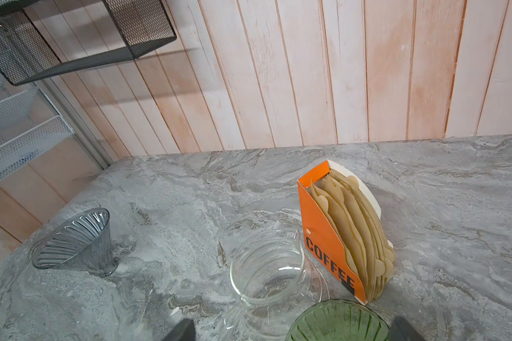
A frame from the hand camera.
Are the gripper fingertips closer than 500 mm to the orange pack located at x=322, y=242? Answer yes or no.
Yes.

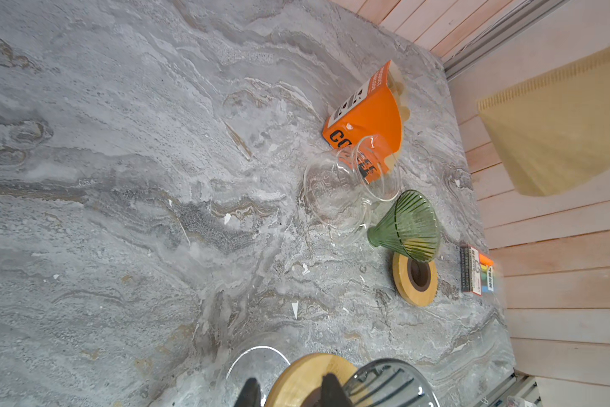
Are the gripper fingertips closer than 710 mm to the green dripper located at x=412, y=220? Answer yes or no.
Yes.

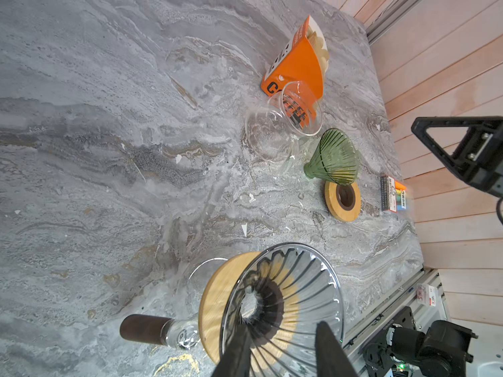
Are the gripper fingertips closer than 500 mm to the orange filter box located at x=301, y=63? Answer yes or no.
Yes.

